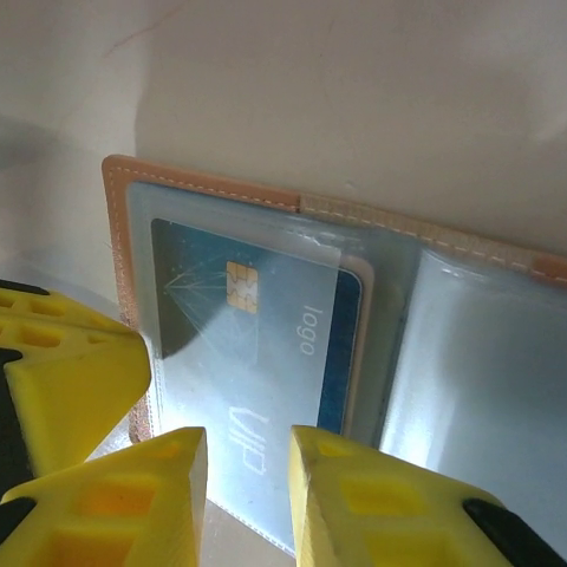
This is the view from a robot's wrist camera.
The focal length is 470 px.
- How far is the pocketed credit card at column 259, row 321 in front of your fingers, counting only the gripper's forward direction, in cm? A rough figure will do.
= 2
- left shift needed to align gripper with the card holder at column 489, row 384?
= nope
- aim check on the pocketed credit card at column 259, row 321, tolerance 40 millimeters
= yep
